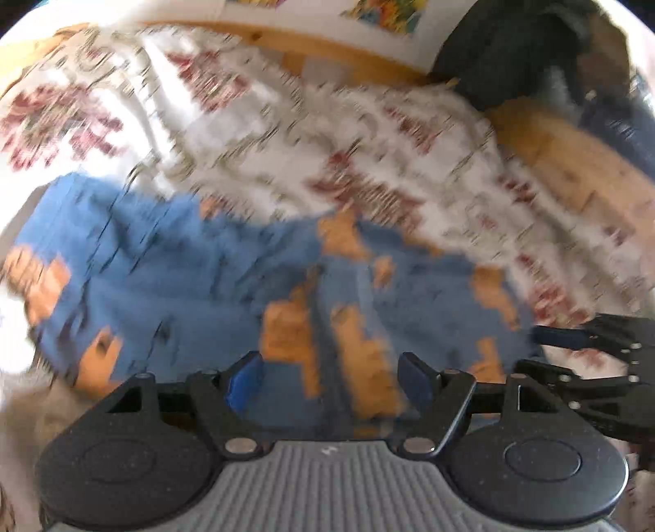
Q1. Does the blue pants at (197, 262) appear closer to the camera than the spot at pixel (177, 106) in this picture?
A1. Yes.

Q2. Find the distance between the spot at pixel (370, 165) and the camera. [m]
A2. 0.432 metres.

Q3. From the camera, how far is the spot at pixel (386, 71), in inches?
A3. 25.3 inches.

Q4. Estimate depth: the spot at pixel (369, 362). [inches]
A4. 6.8 inches.

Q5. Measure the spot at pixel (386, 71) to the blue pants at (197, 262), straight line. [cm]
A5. 74.6 centimetres.

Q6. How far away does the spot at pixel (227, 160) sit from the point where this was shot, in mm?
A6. 320 millimetres.

